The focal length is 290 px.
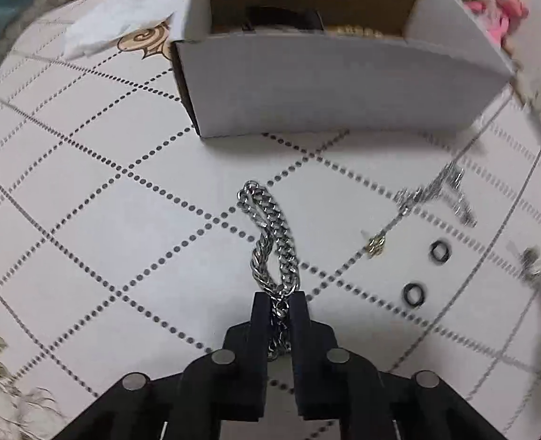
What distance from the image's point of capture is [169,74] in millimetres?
175

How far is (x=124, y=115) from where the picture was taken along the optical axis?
0.162 metres

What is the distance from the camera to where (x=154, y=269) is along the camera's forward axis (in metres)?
0.134

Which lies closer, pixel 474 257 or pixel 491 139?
pixel 474 257

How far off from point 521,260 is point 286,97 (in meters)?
0.189

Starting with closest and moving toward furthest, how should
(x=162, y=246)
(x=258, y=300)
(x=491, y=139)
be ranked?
(x=258, y=300)
(x=162, y=246)
(x=491, y=139)

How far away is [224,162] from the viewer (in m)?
0.154

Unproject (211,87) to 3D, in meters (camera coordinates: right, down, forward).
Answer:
(-0.027, -0.059, 0.118)

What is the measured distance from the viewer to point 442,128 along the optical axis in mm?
164

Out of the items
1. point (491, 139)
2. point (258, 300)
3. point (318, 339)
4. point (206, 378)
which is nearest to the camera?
point (206, 378)

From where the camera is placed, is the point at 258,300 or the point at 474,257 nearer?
the point at 258,300

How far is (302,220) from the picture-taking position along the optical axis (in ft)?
0.477

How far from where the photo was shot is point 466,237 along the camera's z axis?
0.482ft

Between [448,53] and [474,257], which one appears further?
[474,257]

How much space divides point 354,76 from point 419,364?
0.483 ft

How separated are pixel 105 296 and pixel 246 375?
0.094 meters

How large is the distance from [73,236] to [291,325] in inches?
5.01

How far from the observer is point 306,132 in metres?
0.162

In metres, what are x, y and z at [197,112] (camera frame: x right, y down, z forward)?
(-0.036, -0.053, 0.134)

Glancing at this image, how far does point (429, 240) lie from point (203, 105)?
13.9cm

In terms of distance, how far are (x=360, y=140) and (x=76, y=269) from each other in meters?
0.178

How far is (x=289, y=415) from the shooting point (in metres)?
0.114

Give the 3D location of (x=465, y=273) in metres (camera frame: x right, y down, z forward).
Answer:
(0.114, 0.031, 0.140)
